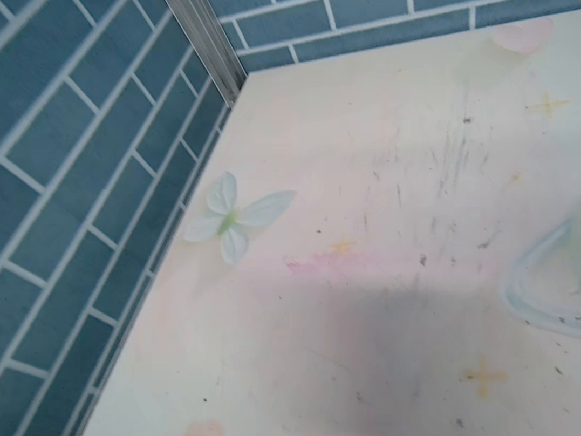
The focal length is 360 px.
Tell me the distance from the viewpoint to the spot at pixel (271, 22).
Somewhere near 0.430 metres.
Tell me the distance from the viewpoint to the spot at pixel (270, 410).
Somewhere near 0.234 metres.
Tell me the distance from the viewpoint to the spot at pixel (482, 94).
Somewhere near 0.324 metres.
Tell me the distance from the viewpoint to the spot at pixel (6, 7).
Somewhere near 0.336 metres.
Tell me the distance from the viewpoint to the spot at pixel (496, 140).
Somewhere near 0.288 metres.
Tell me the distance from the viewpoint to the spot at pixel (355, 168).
Somewhere near 0.333 metres.
